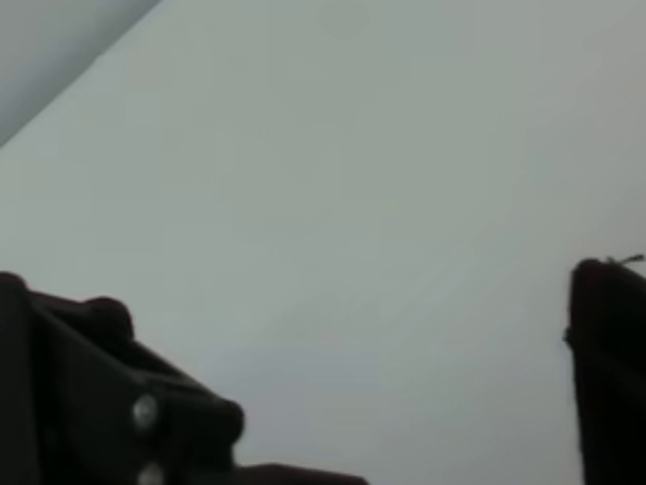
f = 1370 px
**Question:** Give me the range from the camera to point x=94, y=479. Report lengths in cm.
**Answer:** It's 21.6cm away.

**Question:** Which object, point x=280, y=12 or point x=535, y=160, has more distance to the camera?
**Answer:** I think point x=280, y=12.

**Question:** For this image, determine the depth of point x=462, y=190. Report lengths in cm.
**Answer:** I'd say 51.6cm.

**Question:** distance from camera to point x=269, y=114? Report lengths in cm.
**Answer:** 60.0cm from the camera.

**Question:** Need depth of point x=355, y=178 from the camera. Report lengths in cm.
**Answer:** Estimated at 54.8cm.

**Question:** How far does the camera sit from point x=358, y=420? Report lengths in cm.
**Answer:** It's roughly 47.6cm from the lens.

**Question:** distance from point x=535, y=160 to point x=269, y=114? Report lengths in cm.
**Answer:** 14.0cm or so.

